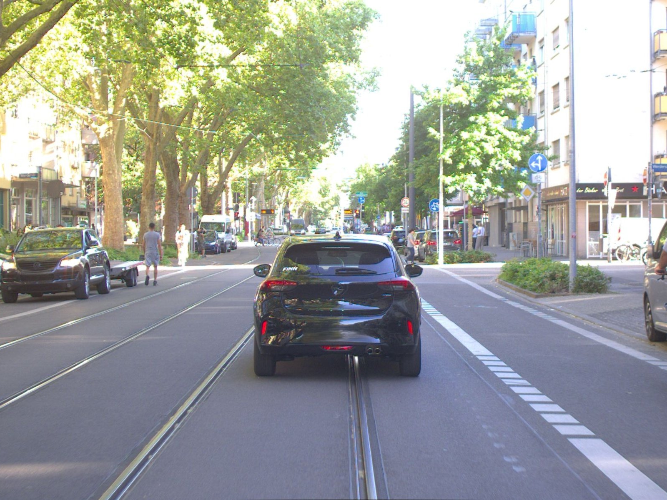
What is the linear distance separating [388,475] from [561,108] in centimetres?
6562

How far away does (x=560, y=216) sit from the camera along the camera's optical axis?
7271 centimetres

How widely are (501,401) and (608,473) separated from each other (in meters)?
3.70

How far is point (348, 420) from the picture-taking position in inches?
449

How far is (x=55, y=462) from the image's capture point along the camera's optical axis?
9.39m

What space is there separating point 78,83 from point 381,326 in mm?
50479

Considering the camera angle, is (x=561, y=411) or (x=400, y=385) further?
(x=400, y=385)

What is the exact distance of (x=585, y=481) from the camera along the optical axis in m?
8.86

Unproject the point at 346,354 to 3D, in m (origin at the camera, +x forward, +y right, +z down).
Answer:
(13.59, 0.12, 0.99)

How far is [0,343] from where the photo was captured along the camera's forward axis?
19273mm

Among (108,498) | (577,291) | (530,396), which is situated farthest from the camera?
(577,291)

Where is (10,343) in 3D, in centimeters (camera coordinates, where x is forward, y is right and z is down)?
(1919, -433, 124)

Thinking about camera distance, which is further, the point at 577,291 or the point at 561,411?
the point at 577,291

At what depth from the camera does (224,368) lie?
15.7 metres

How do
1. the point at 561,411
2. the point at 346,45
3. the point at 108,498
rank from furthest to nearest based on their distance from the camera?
the point at 346,45 > the point at 561,411 > the point at 108,498

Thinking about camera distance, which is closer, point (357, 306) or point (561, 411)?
point (561, 411)

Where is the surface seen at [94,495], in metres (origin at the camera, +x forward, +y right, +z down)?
(8.30, -1.39, 1.41)

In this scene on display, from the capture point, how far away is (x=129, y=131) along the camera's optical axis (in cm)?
6854

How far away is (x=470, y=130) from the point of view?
209 ft

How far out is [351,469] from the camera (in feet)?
29.8

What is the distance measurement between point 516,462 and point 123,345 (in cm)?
999

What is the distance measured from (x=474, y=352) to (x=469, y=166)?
45768 millimetres

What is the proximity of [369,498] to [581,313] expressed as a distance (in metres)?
20.0
